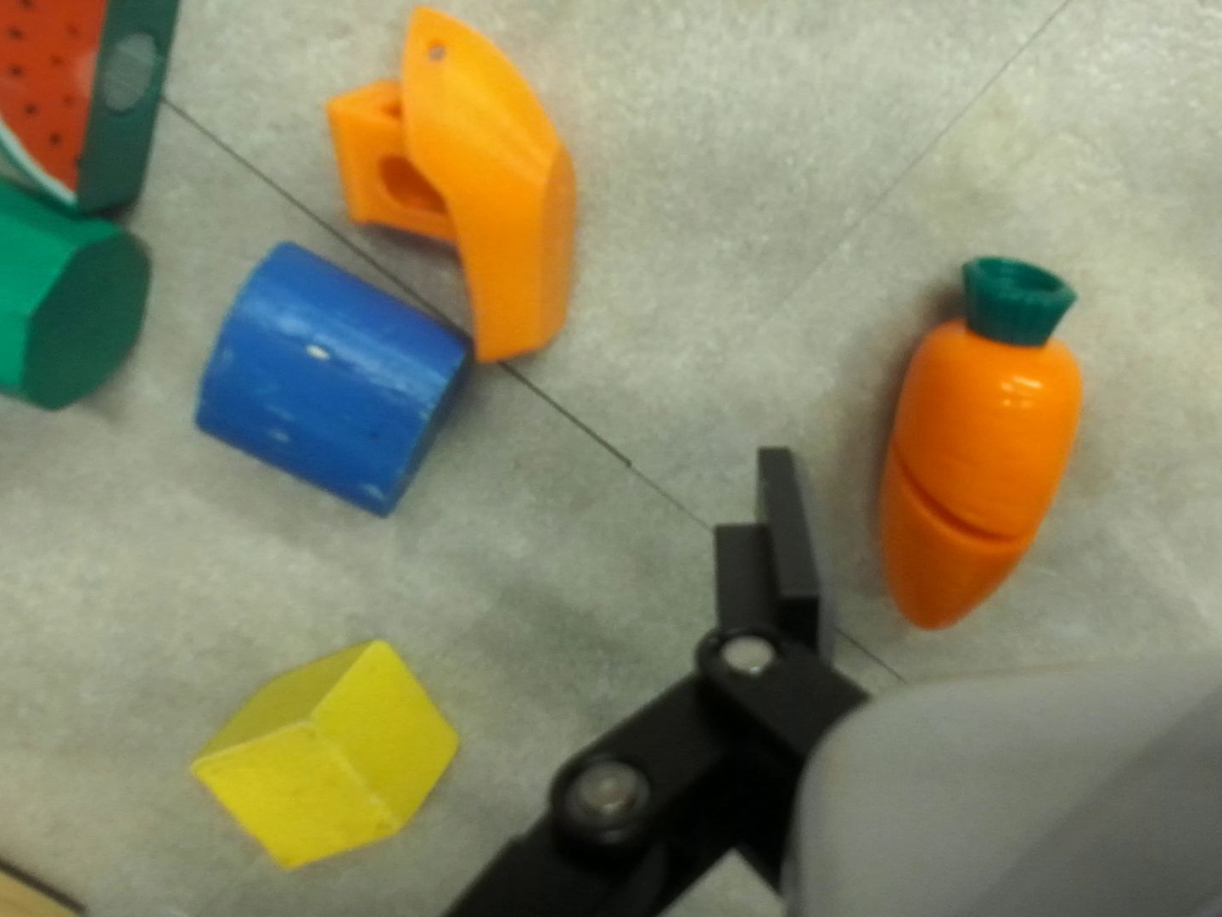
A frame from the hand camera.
Input: Suppose the camera faces due south. Is the carrot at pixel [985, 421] on the west or east side of the yellow block at pixel [323, 762]?
[a] west [b] east
Output: a
Input: If a robot that mixes up left and right were told to grab the one on the right in this view, which of the carrot or the yellow block at pixel [323, 762] would it grab?
[a] the yellow block [b] the carrot
Output: a
Input: If you rotated this photo by 180 degrees, would the yellow block at pixel [323, 762] be the higher of the two, compared with the carrot?
[a] no [b] yes
Output: b
